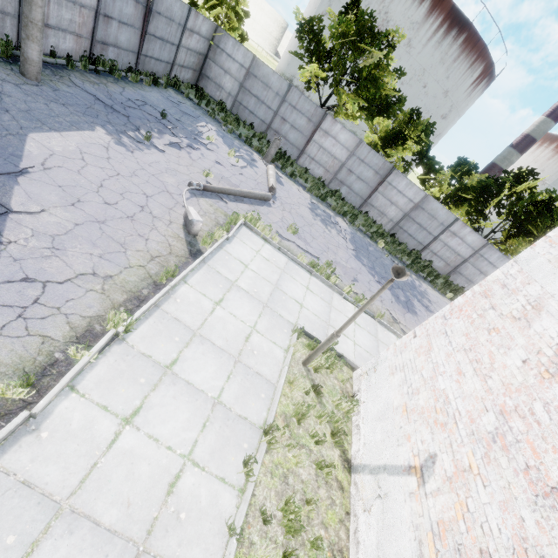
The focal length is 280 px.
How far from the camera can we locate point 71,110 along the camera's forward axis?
341 inches

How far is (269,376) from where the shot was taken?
5910mm

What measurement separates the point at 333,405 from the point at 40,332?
18.5ft

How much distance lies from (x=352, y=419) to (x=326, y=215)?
38.3ft

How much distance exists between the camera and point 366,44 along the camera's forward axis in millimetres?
16547

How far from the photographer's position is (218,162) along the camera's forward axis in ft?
40.1

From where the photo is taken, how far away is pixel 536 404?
346 cm

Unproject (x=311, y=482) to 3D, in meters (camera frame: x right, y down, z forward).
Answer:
(0.57, 3.53, 4.84)

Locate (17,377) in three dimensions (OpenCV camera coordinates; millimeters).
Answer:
(-3407, 1280, 3641)

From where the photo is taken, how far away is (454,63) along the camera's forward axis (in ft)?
210

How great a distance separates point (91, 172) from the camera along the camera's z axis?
7219 mm

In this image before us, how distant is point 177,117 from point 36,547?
15.1m

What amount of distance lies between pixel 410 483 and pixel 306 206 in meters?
12.9

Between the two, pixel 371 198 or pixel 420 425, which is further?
pixel 371 198

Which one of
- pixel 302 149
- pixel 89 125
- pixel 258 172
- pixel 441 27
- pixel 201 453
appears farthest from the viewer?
pixel 441 27

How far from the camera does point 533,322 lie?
4145mm

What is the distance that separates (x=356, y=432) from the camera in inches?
236

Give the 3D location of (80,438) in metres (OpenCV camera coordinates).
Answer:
(-2.54, 2.05, 3.57)

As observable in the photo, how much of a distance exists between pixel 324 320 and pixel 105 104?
1094cm

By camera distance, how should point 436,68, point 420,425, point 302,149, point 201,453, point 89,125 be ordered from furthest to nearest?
point 436,68
point 302,149
point 89,125
point 420,425
point 201,453

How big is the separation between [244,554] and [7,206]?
6947 millimetres

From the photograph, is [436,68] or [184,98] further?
[436,68]
